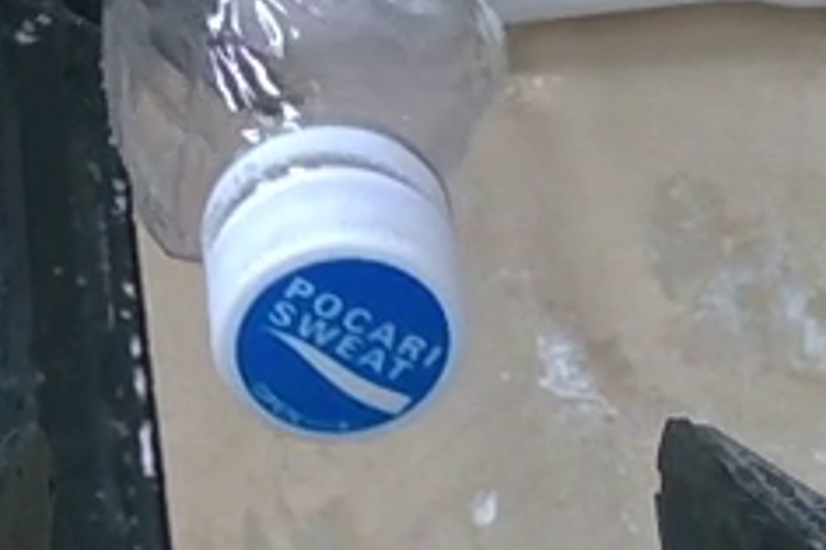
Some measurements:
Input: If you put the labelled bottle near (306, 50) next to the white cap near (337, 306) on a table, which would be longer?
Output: labelled bottle
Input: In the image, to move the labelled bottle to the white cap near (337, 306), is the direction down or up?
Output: down
